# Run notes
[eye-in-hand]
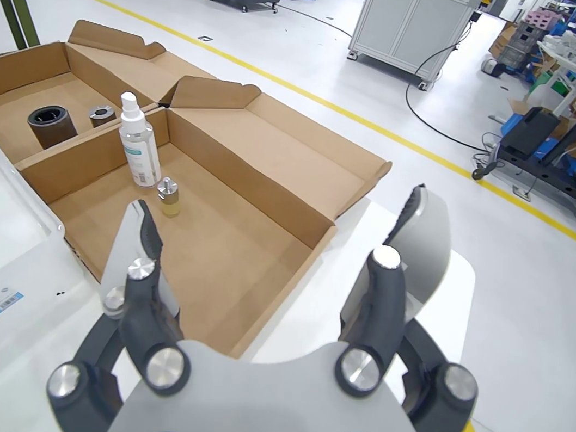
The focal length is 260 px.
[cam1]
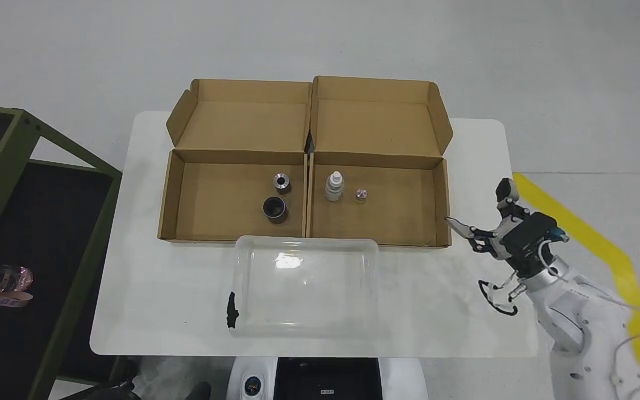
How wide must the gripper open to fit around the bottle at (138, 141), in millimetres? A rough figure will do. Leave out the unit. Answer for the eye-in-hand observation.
40

